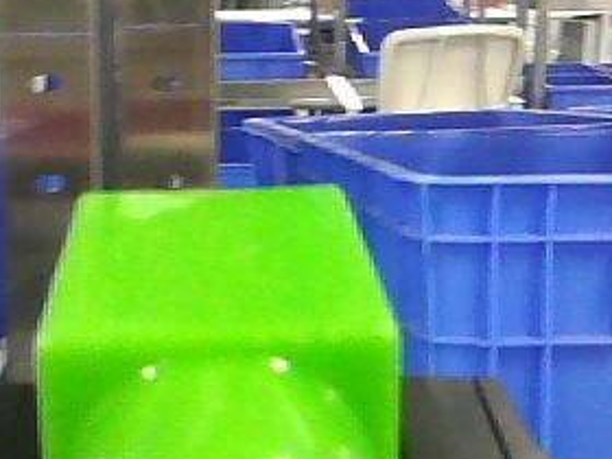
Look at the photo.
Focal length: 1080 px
distance the green block at [217, 302] to the spot at [543, 213] = 46.5 cm.
viewer distance to the green block at [217, 302] = 9.3 cm.
front-most of the spot at [427, 442], the spot at [138, 119] = The spot at [427, 442].
